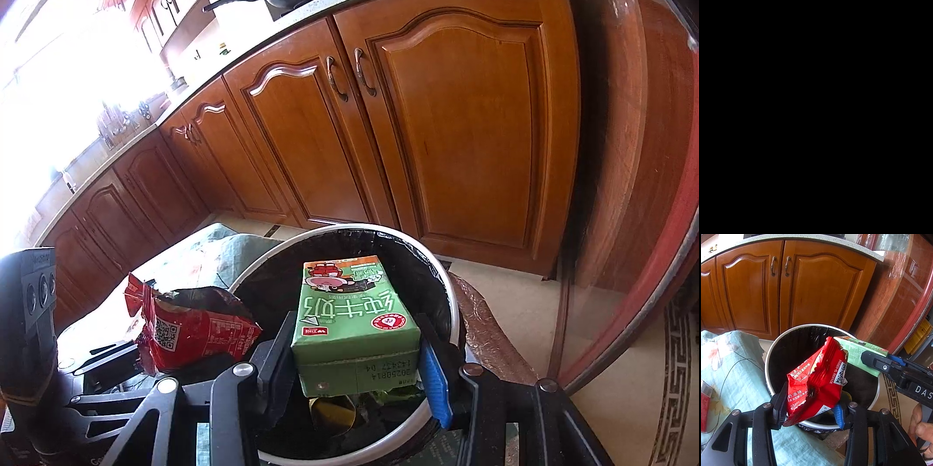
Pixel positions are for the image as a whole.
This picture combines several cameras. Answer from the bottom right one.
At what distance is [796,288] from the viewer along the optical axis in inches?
19.86

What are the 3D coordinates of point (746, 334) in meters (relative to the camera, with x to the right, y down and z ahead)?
(-0.190, -0.046, 0.262)

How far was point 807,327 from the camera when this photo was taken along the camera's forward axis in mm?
231

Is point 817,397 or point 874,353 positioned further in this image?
point 874,353

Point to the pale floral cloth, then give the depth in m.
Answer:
(737, 369), 0.153 m

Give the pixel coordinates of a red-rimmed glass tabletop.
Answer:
[915,314]

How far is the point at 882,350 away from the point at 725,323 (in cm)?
94.8

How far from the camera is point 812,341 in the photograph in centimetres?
25.1

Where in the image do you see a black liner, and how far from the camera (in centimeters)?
[769, 362], 15.7 centimeters

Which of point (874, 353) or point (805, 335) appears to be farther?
point (805, 335)

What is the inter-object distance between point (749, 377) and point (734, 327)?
0.755 meters

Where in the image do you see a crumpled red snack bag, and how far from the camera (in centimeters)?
(819, 377), 7.8 centimeters

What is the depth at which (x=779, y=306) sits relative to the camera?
57.8 cm

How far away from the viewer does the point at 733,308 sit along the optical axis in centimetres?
55.0

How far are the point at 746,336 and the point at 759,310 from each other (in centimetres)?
42.5

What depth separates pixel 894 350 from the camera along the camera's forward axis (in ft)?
1.165

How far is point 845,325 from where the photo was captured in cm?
67.3

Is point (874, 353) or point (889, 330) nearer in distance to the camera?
point (874, 353)

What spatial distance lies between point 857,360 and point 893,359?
0.211ft

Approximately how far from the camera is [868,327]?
624mm

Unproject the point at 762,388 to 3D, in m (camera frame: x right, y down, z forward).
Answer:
(-0.083, 0.059, 0.152)
